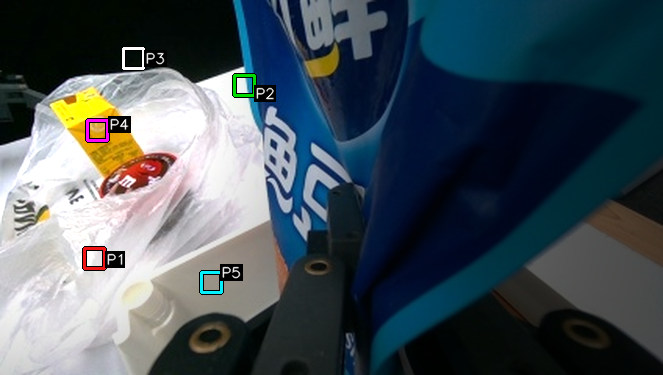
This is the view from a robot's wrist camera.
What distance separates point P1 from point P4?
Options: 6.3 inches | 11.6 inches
6.3 inches
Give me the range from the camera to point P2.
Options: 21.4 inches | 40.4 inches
21.4 inches
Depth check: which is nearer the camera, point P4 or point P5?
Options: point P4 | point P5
point P5
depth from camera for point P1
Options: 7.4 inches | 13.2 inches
7.4 inches
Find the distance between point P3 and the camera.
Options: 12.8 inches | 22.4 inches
22.4 inches
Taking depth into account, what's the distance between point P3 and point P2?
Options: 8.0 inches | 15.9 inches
8.0 inches
